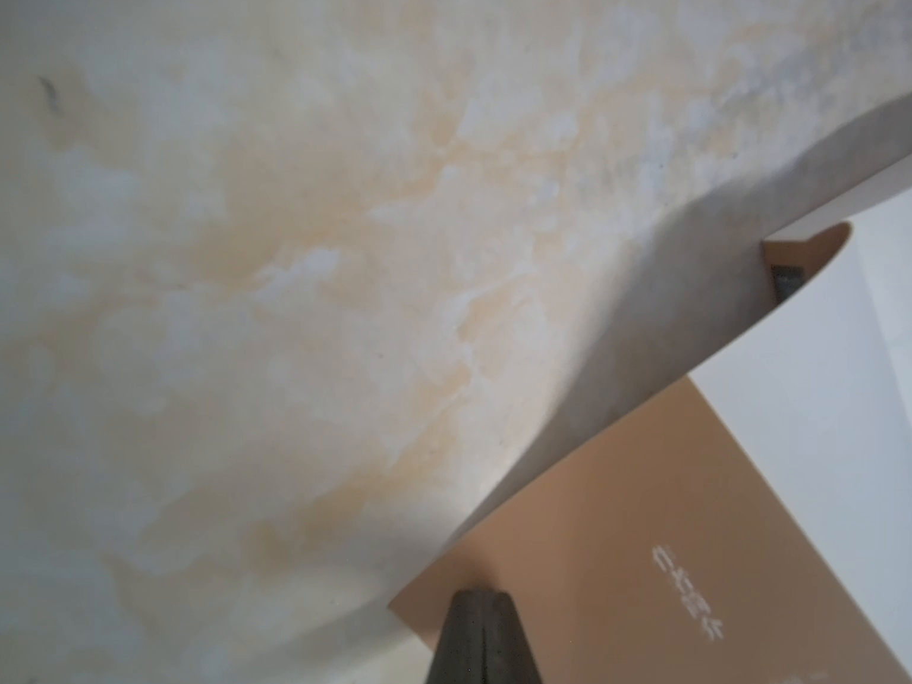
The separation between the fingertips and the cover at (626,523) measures 4.1 cm.
